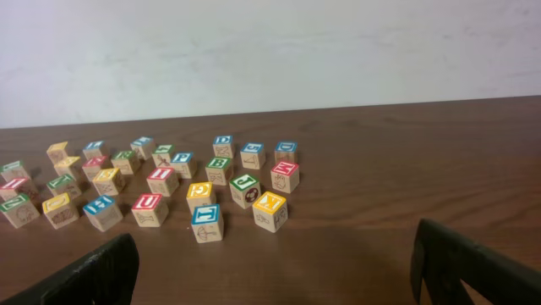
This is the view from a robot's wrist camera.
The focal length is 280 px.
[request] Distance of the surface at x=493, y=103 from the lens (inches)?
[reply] 21.5 in
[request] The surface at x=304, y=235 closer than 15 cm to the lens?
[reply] Nope
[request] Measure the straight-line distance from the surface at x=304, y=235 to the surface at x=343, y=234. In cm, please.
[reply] 4.4 cm
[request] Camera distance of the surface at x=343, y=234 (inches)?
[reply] 12.2 in
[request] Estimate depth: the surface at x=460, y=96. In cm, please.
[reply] 57.2 cm
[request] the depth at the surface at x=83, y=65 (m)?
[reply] 0.610 m
